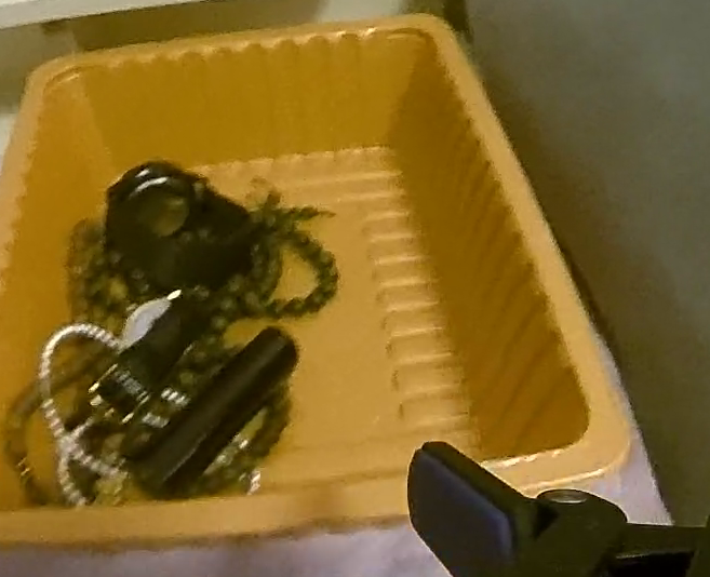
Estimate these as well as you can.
further back: the spot at x=400, y=51 or the spot at x=312, y=456 = The spot at x=400, y=51
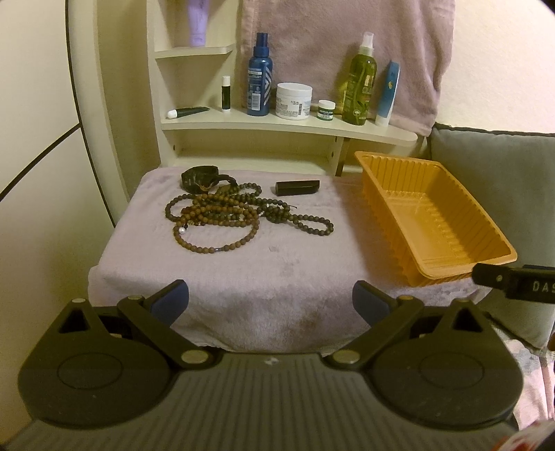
further back: the spot at x=323, y=301 or the spot at x=449, y=63 = The spot at x=449, y=63
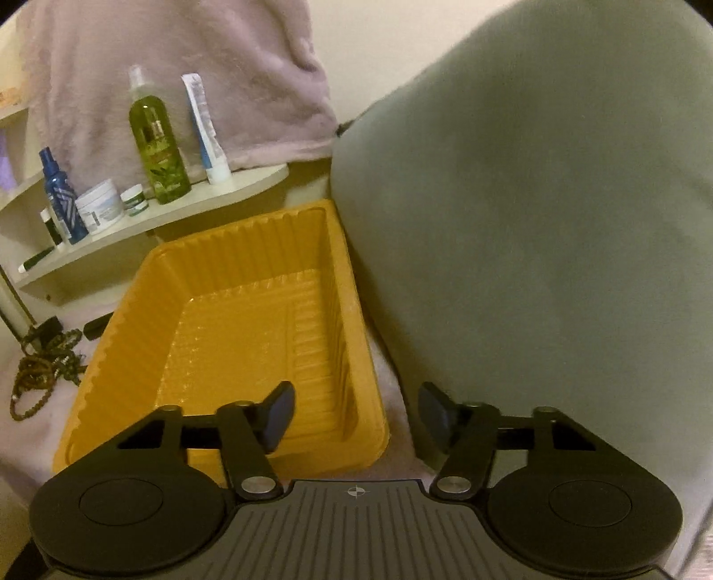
further back: the spot at x=237, y=48 or the spot at x=184, y=172 = The spot at x=184, y=172
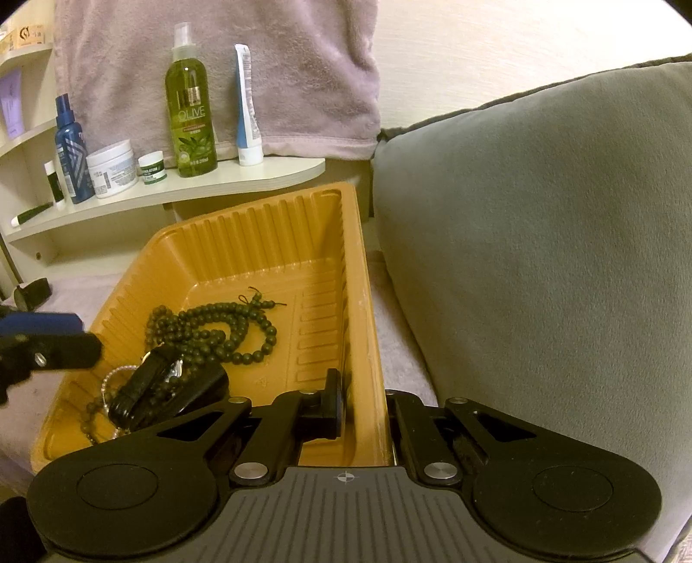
further back: the spot at x=616, y=359 or the spot at x=307, y=334 = The spot at x=307, y=334
